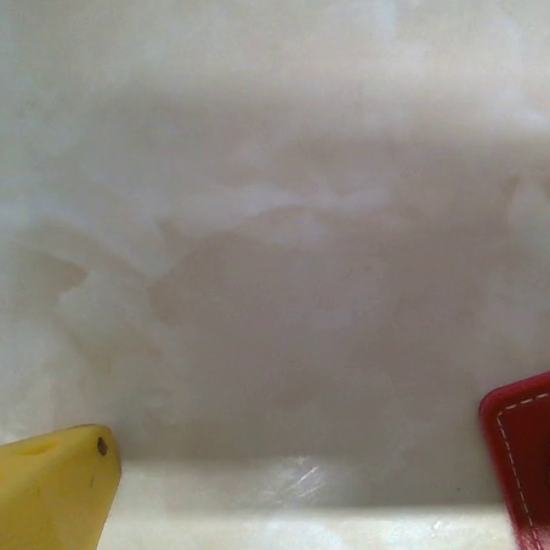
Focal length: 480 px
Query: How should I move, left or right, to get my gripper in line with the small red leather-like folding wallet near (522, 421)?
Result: right
